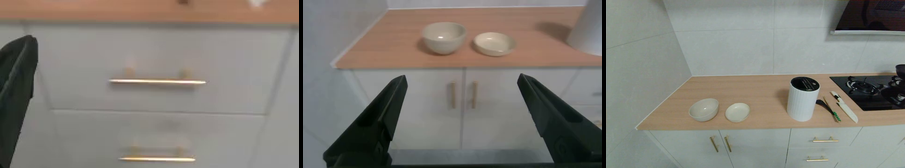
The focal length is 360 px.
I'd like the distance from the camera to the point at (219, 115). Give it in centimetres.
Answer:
63.6 cm
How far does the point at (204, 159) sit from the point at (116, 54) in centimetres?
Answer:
33.2 cm
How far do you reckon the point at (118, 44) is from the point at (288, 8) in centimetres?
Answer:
24.0 cm
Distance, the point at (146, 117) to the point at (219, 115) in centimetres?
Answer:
12.9 cm
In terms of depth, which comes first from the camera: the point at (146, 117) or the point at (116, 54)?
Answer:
the point at (116, 54)
